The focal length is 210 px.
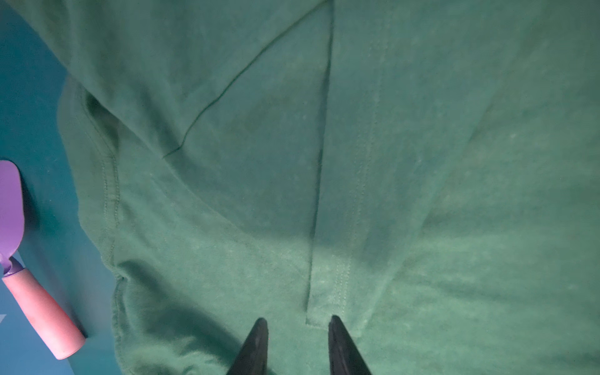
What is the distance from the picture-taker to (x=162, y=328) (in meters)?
0.173

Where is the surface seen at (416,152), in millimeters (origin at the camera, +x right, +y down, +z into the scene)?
(58, -21, 103)

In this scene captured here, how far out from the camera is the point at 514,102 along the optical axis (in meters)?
0.088

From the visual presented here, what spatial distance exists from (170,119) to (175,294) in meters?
0.135

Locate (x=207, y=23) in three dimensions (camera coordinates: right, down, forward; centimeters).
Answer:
(-4.9, -9.0, 11.5)

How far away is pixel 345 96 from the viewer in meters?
0.104

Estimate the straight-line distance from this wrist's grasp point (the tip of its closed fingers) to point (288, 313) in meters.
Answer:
0.066

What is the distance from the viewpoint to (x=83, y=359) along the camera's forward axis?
0.886 feet

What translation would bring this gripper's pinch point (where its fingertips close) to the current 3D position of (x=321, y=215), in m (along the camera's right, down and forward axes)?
(0.015, -0.041, 0.032)

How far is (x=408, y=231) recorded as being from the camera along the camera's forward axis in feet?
0.374

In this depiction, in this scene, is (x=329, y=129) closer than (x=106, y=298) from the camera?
Yes

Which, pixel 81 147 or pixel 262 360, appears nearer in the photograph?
pixel 262 360

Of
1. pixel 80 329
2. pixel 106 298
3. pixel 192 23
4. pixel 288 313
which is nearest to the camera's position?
pixel 192 23

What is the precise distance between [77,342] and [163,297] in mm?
161

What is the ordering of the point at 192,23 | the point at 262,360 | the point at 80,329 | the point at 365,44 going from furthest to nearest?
the point at 80,329, the point at 192,23, the point at 365,44, the point at 262,360

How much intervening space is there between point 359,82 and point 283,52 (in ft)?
0.137

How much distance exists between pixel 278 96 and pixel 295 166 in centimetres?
3.7

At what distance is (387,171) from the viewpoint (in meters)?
0.109

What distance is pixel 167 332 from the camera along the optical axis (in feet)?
0.565

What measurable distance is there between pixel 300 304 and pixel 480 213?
11.7cm

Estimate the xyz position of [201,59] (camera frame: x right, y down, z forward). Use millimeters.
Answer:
(-55, -75, 121)

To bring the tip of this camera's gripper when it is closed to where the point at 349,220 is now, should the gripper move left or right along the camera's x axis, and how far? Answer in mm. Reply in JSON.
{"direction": "right", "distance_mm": 31}

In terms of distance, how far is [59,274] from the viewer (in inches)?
9.09

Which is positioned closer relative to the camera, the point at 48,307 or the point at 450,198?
the point at 450,198

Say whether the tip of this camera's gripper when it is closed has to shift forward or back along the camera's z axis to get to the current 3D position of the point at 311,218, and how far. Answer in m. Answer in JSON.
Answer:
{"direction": "forward", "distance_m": 0.035}

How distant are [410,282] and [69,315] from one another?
0.366 m

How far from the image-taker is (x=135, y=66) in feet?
0.428
